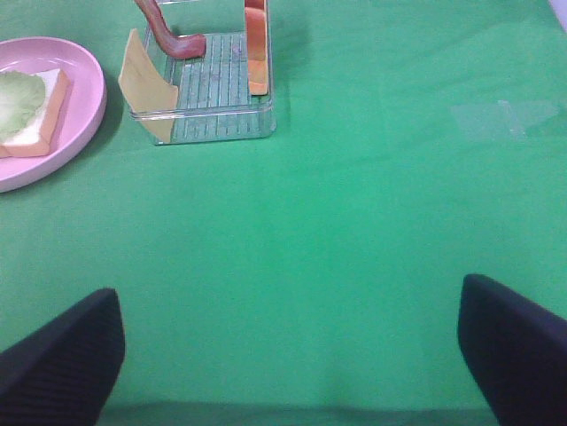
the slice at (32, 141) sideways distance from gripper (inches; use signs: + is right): -9.0
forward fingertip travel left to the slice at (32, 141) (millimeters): 314
